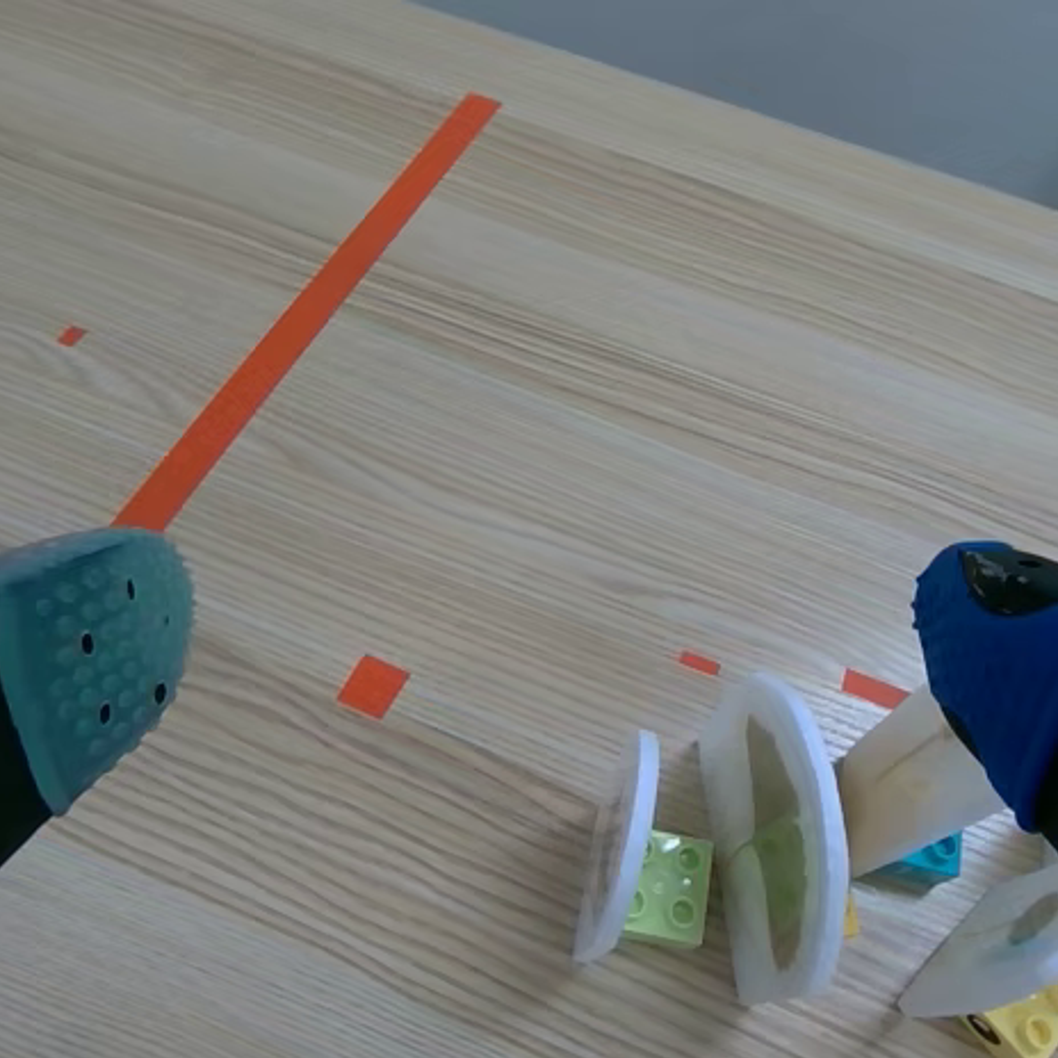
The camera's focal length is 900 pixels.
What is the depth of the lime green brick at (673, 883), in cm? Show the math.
Real size ≈ 3.3 cm
Endpoints: (661, 943), (683, 835)
Size in pixels = √((683 - 661)² + (943 - 835)²) = 110 px
Distance = focal length · real size / size in pixels = 900 · 3.3 / 110 = 27.0 cm
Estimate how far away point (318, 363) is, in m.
0.392
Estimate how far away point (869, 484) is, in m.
0.389
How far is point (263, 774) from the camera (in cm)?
30.4
